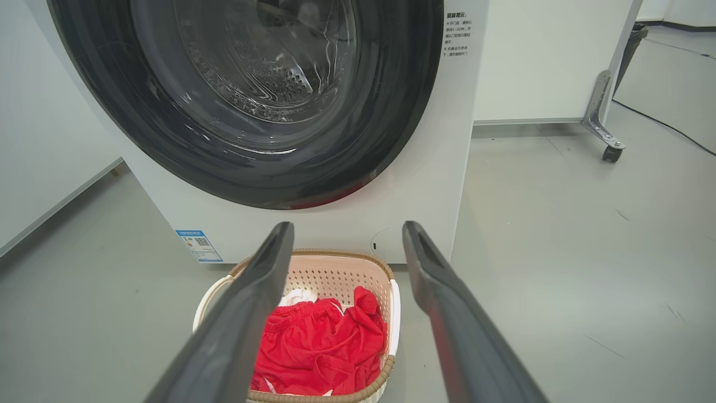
viewer distance to the basket @ (329,275) - 52.3 cm
distance from camera to the spot at pixel (290,26) - 36.7 cm
deeper object, the spot at pixel (105,201) vs the spot at pixel (223,186) - the spot at pixel (105,201)
sensor-to-spot at pixel (314,290) distance - 55.7 cm
range to the spot at pixel (343,144) - 40.3 cm
distance from camera to the spot at pixel (169,47) - 38.8 cm
